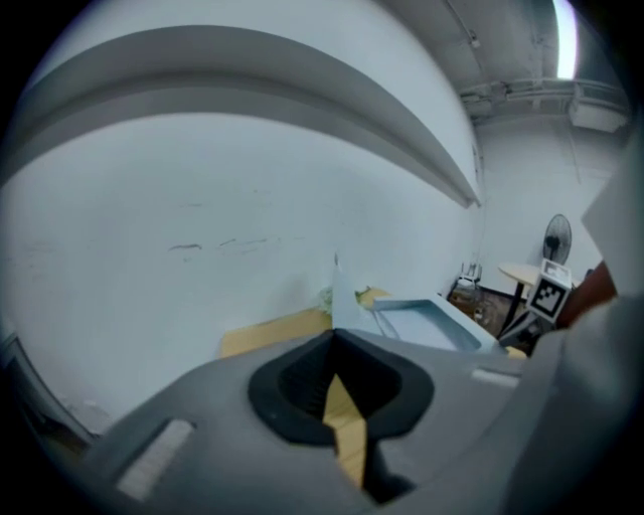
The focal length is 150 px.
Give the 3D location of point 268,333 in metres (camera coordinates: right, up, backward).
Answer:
(-0.162, -0.213, -0.377)

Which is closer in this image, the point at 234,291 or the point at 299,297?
the point at 234,291

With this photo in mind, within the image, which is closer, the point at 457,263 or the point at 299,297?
the point at 299,297

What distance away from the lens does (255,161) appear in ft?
1.12

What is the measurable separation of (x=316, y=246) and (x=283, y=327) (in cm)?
26.4

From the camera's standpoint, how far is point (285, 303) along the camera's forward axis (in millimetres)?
453

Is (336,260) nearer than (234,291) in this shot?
No

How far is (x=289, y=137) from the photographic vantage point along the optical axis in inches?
14.64

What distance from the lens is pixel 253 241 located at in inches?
14.87

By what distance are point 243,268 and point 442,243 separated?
1418 millimetres

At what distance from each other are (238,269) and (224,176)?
0.24 meters

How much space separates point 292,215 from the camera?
1.387ft

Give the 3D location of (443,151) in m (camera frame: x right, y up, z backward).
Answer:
(0.671, 0.608, -0.644)

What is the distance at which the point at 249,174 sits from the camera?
0.34 meters

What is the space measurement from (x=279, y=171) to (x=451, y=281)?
2012mm

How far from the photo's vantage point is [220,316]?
0.35 m

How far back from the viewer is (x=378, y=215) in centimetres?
61.6
